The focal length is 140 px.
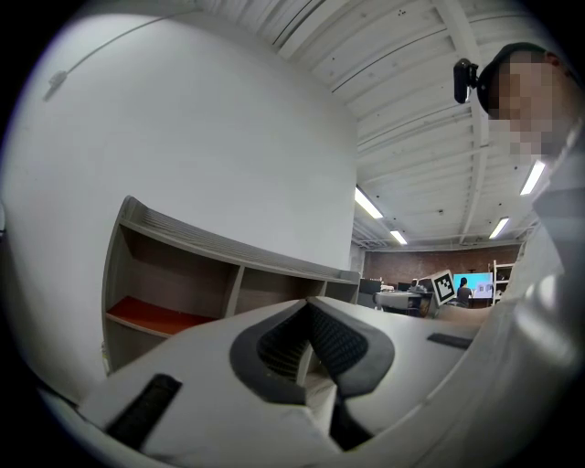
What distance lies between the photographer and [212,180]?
0.402m

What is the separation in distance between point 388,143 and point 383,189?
1.003m

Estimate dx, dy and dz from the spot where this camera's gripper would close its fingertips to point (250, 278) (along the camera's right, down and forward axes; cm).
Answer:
(-17.3, 11.3, 34.6)

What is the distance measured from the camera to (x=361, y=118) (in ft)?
3.853

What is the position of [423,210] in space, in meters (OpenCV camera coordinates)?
(2.710, -0.438, 2.345)

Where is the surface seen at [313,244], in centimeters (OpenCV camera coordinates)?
(7.3, 6.5, 65.1)

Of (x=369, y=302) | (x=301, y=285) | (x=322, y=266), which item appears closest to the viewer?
(x=301, y=285)

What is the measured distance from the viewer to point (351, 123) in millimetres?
1093

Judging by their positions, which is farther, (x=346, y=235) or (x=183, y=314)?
(x=346, y=235)

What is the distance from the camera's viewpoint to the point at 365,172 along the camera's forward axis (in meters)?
1.960

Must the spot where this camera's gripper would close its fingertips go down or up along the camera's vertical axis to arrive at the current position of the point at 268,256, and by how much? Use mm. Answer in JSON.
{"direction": "down", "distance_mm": 40}

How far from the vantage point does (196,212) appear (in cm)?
37.0

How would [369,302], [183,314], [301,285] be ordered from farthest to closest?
[369,302] → [301,285] → [183,314]

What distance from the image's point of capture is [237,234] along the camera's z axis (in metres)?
0.445

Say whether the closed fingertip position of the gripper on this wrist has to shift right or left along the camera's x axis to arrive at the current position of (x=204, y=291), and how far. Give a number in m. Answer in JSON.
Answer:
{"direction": "left", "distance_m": 0.295}

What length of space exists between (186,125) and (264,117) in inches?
13.62

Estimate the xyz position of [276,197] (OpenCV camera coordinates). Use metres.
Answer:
(-0.087, -0.135, 0.549)

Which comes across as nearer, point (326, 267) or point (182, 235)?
point (182, 235)

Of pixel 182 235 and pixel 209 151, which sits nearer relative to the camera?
pixel 182 235

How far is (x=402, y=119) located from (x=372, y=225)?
2955 mm

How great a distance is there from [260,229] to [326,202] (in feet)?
1.349

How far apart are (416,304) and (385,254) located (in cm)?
552.3

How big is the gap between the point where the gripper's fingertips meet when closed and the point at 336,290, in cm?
66.2

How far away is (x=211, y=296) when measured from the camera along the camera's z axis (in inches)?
14.42

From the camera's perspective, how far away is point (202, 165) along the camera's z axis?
381 mm

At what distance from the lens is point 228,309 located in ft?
0.995

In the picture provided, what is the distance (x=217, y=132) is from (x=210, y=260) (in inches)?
18.36
